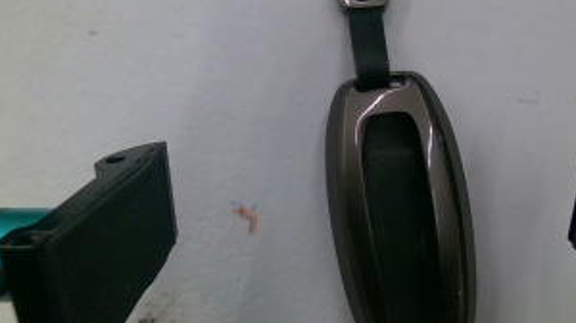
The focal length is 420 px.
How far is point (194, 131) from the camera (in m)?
0.150
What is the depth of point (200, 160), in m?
0.148
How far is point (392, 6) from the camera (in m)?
0.150
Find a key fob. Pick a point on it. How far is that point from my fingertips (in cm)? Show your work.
Where the fingertips would meet: pixel (365, 164), depth ≈ 11.4 cm
Key fob: pixel (400, 214), depth ≈ 12.5 cm
Ahead = object depth − fingertip depth = 12.5 − 11.4 = 1.1 cm
Right of the fingertips ≈ 1.1 cm
Down from the fingertips ≈ 1.6 cm
Straight-line distance = √(ahead² + right² + down²) = √(1.1² + 1.1² + 1.6²) = 2.2 cm
